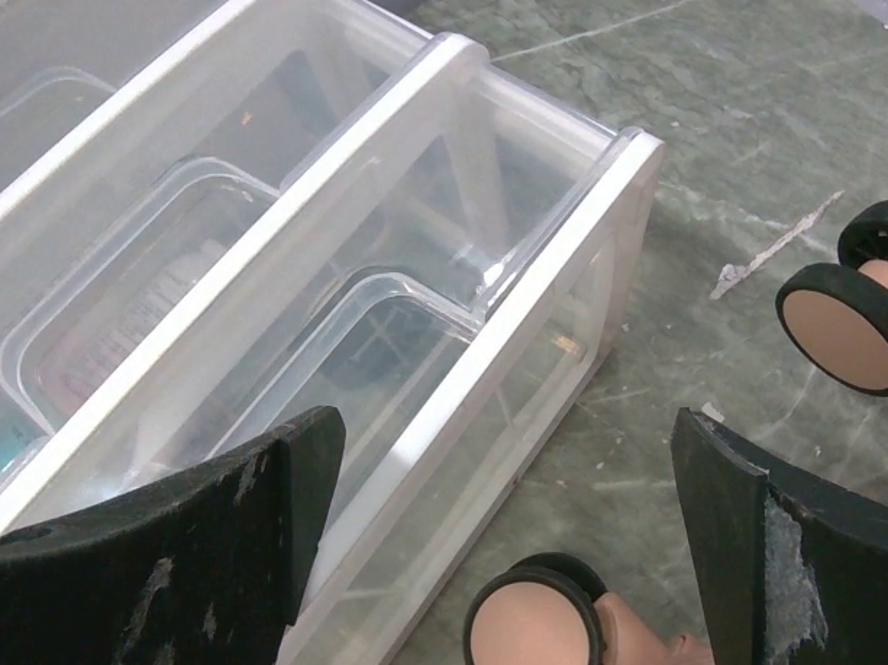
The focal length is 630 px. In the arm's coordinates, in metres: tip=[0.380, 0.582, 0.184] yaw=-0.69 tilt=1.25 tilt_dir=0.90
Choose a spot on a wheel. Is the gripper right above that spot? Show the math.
Wheel: pixel (855, 329)
Going straight down, the gripper lands at: (543, 511)
Error right in the image ≈ 0.110 m
Error up in the image ≈ 0.046 m
Image right, in the arm's axes = (cos(yaw), sin(yaw)) = (cos(-0.69), sin(-0.69)) = (0.771, -0.637)
Image up, in the arm's axes = (-sin(yaw), cos(yaw)) = (0.637, 0.771)
Move = error right × image right + error up × image up = 0.110 × (0.771, -0.637) + 0.046 × (0.637, 0.771) = (0.114, -0.035) m
Goal = tip + move = (0.380, 0.582) + (0.114, -0.035) = (0.494, 0.547) m
Distance to move = √(0.114² + (-0.035)²) = 0.119 m
Lined up (within 0.02 m)? 0.119 ≥ 0.02, so no
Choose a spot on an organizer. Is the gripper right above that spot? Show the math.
Organizer: pixel (326, 223)
Going straight down, the gripper lands at: (543, 511)
Error right in the image ≈ -0.055 m
Error up in the image ≈ 0.064 m
Image right, in the arm's axes = (cos(yaw), sin(yaw)) = (cos(-0.69), sin(-0.69)) = (0.771, -0.637)
Image up, in the arm's axes = (-sin(yaw), cos(yaw)) = (0.637, 0.771)
Move = error right × image right + error up × image up = -0.055 × (0.771, -0.637) + 0.064 × (0.637, 0.771) = (-0.002, 0.084) m
Goal = tip + move = (0.380, 0.582) + (-0.002, 0.084) = (0.378, 0.666) m
Distance to move = √((-0.002)² + 0.084²) = 0.084 m
Lined up (within 0.02 m)? 0.084 ≥ 0.02, so no
